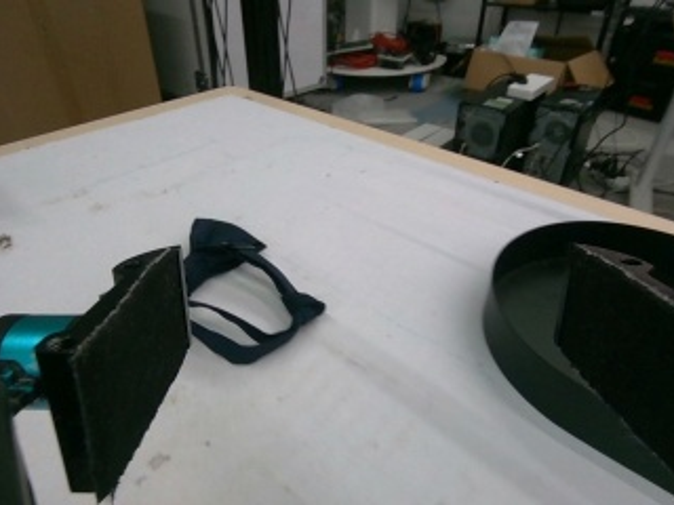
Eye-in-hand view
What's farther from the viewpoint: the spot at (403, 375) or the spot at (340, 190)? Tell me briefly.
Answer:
Looks like the spot at (340, 190).
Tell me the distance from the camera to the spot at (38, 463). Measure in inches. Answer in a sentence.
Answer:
It's 7.5 inches away.
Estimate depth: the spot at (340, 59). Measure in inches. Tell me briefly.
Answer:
Close to 108.6 inches.
